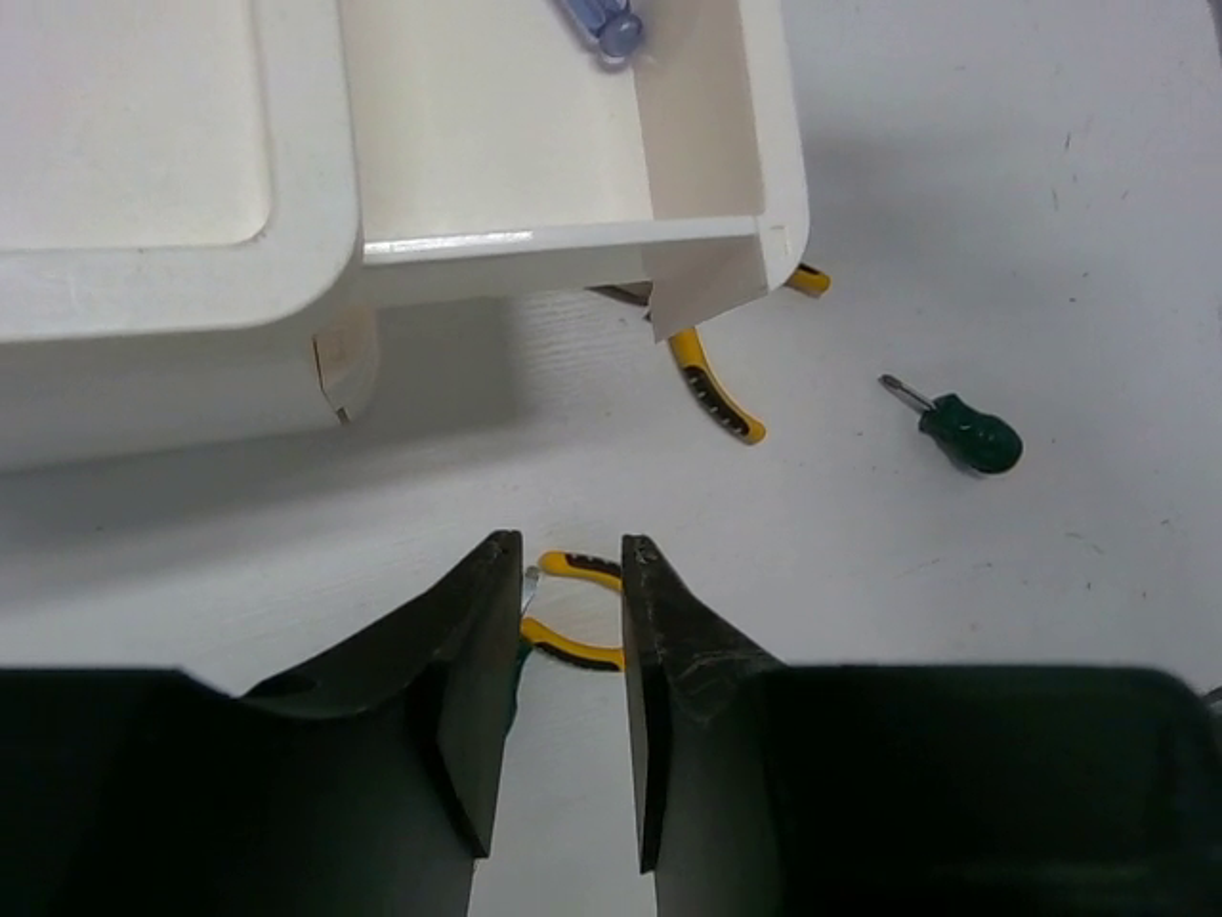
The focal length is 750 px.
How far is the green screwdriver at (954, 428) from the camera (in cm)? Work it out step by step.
Physical size ~ 8.1 cm
Edge pixels: (895, 396), (1016, 462)
Size in pixels = sqrt((1016 - 895)**2 + (462 - 396)**2) = 138 px
Depth = focal length * physical size / size in pixels = 750 * 8.1 / 138 = 44.0 cm
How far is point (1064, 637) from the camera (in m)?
0.503
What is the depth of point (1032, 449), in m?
0.498
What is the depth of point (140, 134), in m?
0.139
